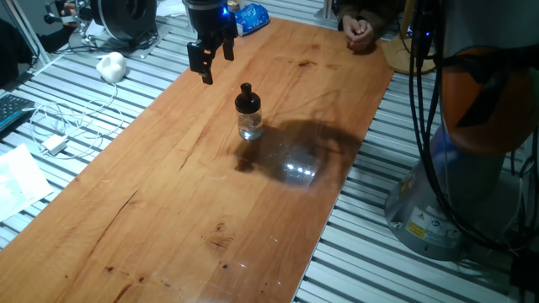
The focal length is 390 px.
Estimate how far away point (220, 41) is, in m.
0.785
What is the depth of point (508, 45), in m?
0.449
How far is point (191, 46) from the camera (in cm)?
72.7
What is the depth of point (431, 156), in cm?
68.3
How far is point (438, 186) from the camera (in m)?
0.666
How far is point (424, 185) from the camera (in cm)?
68.9
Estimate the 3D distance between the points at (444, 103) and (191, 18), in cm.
47.0
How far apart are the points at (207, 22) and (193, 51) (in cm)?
6.1
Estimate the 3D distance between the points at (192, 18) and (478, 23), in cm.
48.3
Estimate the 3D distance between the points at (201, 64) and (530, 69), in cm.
53.1
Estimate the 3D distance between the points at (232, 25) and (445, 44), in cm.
45.7
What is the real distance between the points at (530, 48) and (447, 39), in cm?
9.0
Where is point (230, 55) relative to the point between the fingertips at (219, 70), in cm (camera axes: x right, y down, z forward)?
2.2, -3.6, 1.3
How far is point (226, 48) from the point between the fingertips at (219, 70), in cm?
5.1
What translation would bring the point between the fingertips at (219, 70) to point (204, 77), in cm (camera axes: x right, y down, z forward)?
-2.4, 2.4, -5.0
